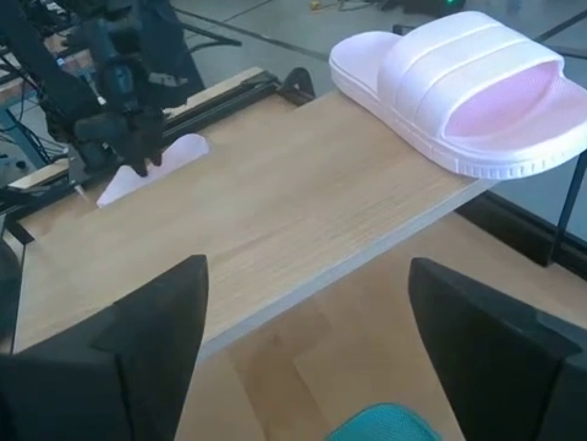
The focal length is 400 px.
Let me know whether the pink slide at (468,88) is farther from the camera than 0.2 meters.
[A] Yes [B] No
[A] Yes
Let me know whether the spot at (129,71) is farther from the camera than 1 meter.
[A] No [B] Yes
[A] No
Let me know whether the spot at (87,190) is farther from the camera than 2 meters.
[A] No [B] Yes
[A] No
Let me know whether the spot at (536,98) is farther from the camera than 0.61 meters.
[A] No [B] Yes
[A] No
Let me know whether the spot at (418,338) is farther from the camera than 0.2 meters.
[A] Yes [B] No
[A] Yes
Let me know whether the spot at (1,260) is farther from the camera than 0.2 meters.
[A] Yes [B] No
[A] Yes
